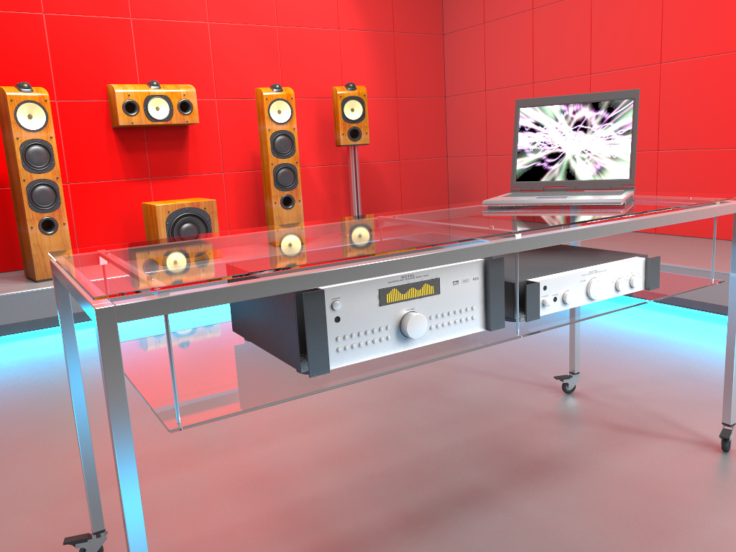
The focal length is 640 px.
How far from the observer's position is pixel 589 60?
4.12 metres

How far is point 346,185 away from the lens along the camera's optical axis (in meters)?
5.01

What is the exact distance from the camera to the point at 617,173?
1.73 m

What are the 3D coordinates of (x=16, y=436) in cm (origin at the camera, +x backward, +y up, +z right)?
(-209, -53, -115)

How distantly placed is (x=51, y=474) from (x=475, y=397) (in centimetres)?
134

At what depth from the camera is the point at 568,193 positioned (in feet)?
5.63

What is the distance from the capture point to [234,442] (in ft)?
6.41

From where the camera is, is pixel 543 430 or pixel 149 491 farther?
pixel 543 430

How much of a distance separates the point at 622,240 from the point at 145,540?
3411mm

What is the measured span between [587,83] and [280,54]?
2126 mm

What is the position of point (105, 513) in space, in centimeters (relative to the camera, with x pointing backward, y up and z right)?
(-160, -59, -66)

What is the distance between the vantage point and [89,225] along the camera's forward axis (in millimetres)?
4059

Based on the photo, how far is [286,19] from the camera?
4.56m

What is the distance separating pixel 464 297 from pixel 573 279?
302 millimetres

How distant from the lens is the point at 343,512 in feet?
5.06

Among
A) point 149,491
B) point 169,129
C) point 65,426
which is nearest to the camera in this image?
point 149,491

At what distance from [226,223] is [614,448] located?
335 cm

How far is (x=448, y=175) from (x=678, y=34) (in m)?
2.23

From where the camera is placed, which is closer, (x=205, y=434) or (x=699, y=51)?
(x=205, y=434)

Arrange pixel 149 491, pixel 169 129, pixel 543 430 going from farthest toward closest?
pixel 169 129, pixel 543 430, pixel 149 491

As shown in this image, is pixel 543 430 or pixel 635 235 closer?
pixel 543 430

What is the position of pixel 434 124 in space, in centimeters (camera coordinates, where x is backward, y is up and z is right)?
(-537, 127, 56)

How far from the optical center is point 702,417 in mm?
1943
